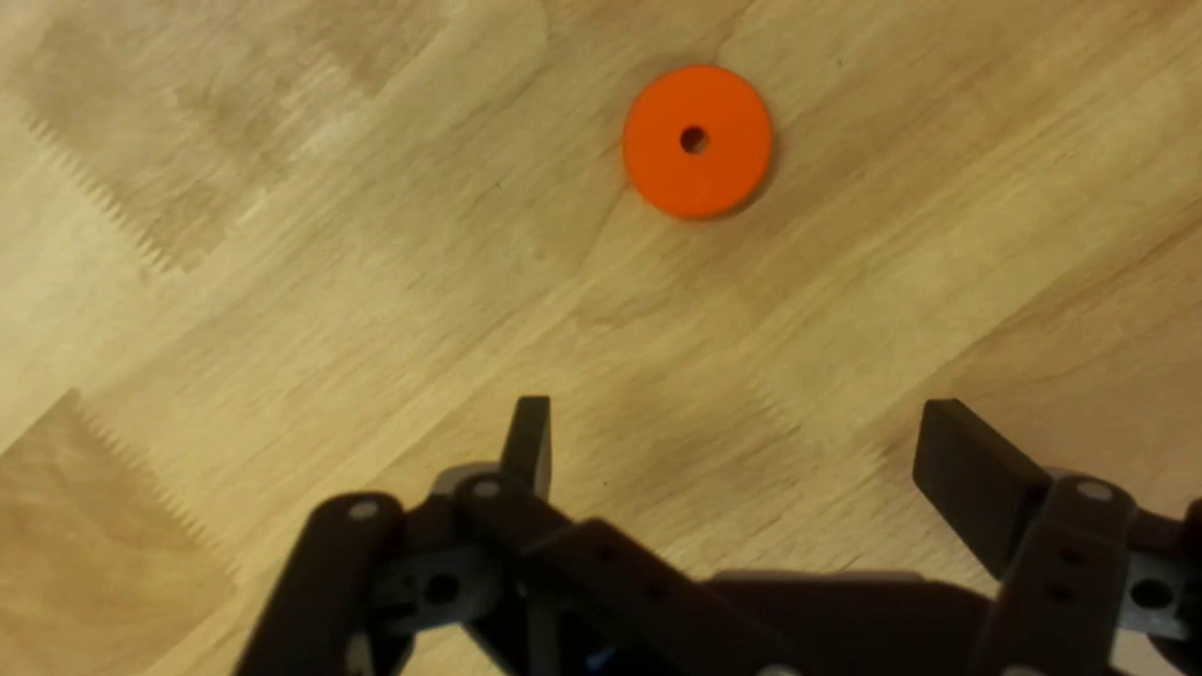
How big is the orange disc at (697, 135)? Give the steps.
Actual size ≈ 3.8 cm
Endpoints: (697, 66), (697, 218)
Apparent size = 218 − 66 = 152 px
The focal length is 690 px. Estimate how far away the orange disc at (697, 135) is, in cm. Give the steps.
Distance = focal length × actual size / apparent size = 690 × 3.8 / 152 = 17.2 cm
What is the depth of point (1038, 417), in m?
0.188
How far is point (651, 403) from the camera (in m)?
0.195
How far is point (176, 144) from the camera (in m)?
0.191
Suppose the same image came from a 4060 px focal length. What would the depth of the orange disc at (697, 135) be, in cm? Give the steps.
Distance = focal length × actual size / apparent size = 4060 × 3.8 / 152 = 101.5 cm
